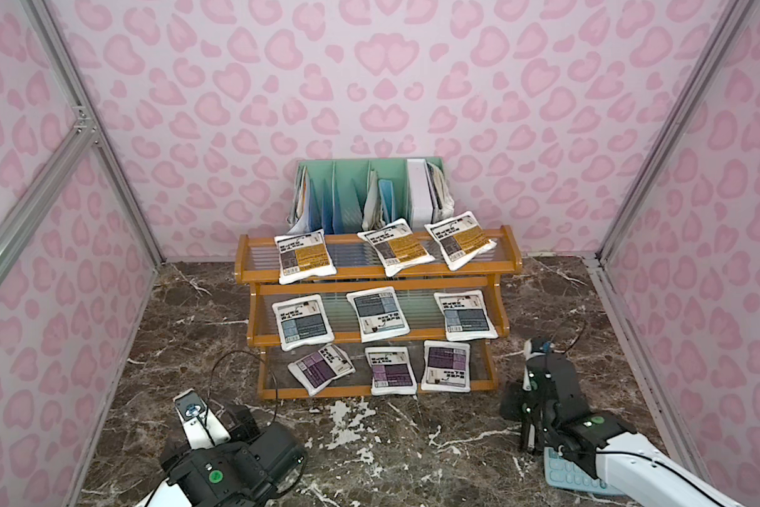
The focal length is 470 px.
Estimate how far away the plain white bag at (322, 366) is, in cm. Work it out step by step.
Edges: (299, 380), (346, 353)
True size ≈ 11.4 cm
Apparent size = sqrt((346 - 299)^2 + (380 - 353)^2) = 54 px
Depth = focal length * true size / apparent size = 470 * 11.4 / 54 = 99.2 cm
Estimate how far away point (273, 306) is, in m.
0.932
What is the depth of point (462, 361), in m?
0.996
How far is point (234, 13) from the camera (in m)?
0.842
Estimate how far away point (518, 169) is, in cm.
108.4
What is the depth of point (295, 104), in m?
0.968
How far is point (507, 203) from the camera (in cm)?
115.8
